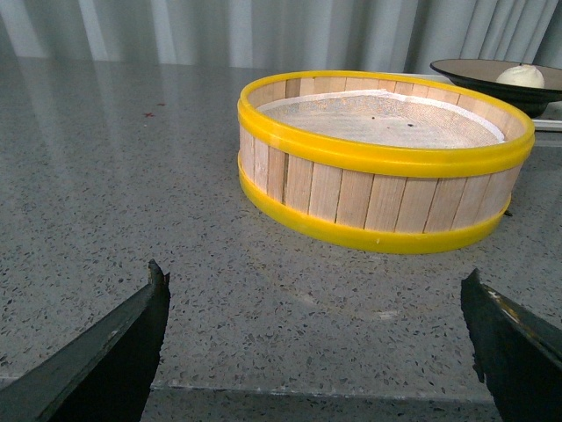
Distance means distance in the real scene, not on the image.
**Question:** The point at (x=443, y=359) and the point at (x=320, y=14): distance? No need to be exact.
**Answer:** 68 cm

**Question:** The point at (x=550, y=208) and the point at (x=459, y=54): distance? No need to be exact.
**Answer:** 54 cm

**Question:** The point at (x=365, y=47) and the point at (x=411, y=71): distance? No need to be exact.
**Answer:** 11 cm

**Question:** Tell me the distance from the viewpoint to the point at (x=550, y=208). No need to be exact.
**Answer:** 28 cm

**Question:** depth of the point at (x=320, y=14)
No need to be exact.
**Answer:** 67 cm

